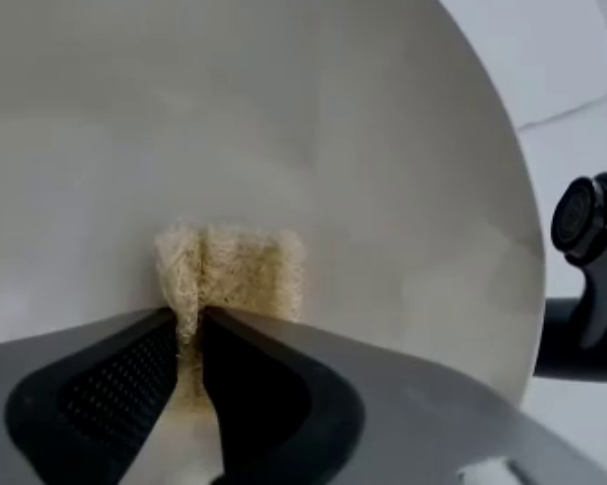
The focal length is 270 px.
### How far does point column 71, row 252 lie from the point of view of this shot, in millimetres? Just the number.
87

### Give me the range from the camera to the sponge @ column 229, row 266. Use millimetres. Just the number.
122

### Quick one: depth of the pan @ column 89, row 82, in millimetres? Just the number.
74

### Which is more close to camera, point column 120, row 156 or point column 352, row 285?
point column 120, row 156

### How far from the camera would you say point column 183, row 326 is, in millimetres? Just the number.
111

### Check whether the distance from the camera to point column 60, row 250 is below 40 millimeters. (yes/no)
No.

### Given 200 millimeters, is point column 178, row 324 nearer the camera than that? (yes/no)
Yes.

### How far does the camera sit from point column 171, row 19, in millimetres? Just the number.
84

